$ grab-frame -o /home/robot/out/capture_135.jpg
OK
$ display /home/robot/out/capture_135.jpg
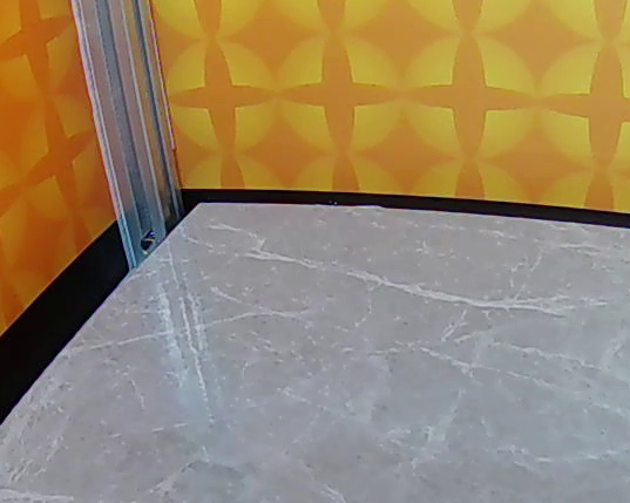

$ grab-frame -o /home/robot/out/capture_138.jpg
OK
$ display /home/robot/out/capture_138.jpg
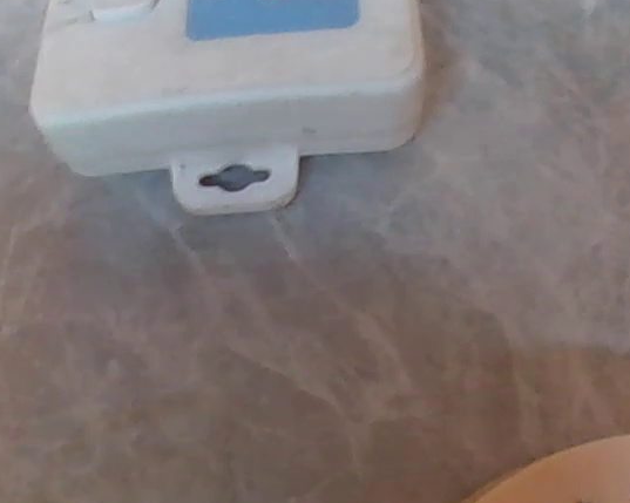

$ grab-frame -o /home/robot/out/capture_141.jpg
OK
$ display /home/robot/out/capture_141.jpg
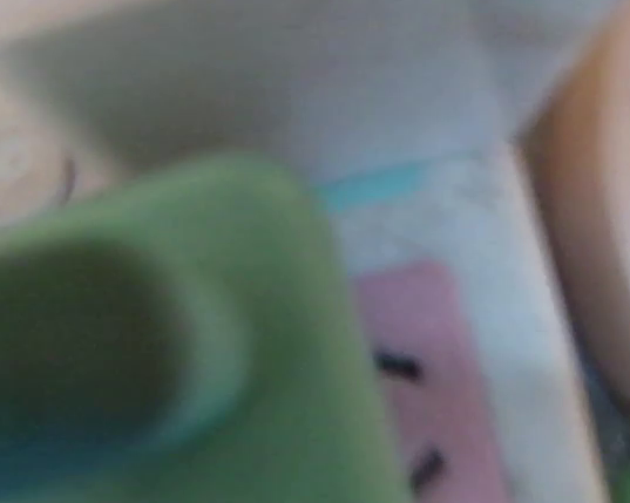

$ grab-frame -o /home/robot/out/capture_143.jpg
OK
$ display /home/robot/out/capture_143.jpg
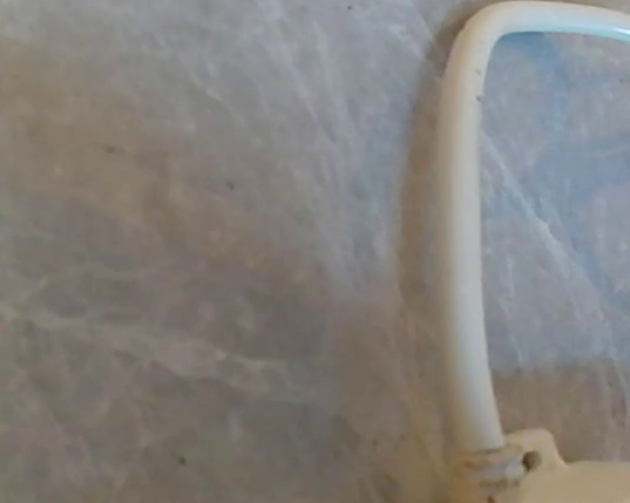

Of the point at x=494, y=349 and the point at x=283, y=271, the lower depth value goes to the point at x=283, y=271.
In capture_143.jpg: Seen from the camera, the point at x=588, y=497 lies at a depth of 10.6 cm.
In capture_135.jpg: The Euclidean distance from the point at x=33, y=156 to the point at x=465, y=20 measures 24.9 cm.
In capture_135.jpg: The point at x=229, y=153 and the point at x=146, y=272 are 11.7 cm apart.
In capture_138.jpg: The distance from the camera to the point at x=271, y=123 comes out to 15.3 cm.
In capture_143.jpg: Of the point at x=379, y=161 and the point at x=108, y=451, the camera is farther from the point at x=379, y=161.
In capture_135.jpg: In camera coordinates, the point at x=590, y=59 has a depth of 40.3 cm.
